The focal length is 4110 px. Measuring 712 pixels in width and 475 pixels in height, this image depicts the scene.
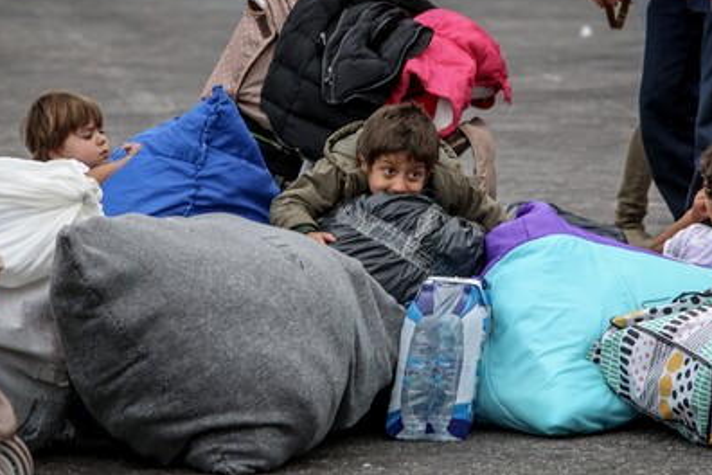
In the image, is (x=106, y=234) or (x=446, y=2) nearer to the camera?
(x=106, y=234)

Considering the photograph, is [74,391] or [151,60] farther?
[151,60]

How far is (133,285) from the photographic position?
9.68 m

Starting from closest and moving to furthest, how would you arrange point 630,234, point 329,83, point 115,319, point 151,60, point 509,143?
point 115,319 → point 329,83 → point 630,234 → point 509,143 → point 151,60

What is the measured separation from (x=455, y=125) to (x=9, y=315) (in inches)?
122

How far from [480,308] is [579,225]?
148 cm

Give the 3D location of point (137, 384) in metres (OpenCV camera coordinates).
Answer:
(-0.52, 0.35, 9.82)

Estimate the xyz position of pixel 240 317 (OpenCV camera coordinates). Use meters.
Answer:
(-0.28, 0.19, 9.92)

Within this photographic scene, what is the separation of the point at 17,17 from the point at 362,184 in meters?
15.8

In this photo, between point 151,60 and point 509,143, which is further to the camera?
point 151,60

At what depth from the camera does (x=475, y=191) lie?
12021 mm

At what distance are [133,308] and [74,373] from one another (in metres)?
0.31

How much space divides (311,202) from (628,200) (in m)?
3.71

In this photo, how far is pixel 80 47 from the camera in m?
25.0

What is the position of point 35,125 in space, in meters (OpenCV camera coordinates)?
(-0.92, -0.32, 11.82)

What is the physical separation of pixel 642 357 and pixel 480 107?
119 inches

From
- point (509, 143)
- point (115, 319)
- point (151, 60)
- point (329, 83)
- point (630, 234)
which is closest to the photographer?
point (115, 319)

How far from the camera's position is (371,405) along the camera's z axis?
35.7ft

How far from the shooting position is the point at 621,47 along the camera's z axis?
24996mm

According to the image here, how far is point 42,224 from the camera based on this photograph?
10.2 metres

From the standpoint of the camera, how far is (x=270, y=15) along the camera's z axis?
1350 centimetres

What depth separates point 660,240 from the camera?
12707 mm

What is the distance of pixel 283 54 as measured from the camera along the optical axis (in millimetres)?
13050
